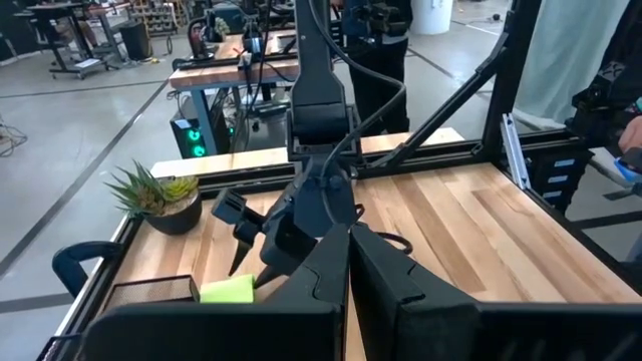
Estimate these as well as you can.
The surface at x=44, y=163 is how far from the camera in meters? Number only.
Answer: 2.69
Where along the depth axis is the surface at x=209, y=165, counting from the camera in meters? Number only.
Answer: 0.76
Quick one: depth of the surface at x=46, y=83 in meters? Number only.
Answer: 4.60
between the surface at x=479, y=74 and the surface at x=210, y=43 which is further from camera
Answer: surface at x=210, y=43
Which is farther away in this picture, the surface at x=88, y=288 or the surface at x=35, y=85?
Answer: surface at x=35, y=85
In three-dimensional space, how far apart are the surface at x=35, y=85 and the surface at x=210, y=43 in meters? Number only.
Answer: 4.50
